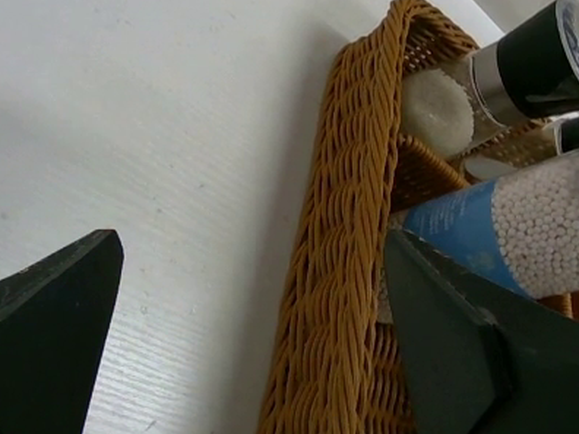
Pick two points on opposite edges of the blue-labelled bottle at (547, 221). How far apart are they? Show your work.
Real span: about 5.5 cm
Opposite edges: (529, 167), (570, 290)
Apparent span = sqrt((570 - 529)^2 + (290 - 167)^2) = 130 px
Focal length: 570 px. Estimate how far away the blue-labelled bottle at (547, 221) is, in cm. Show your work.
Distance from the camera = focal length * real span / apparent span = 570 * 5.5 / 130 = 24.1 cm
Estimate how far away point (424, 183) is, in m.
0.32
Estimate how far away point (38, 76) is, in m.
0.24
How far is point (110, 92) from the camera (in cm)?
26.4
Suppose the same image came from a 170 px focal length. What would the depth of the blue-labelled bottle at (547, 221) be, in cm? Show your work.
Distance from the camera = focal length * real span / apparent span = 170 * 5.5 / 130 = 7.2 cm
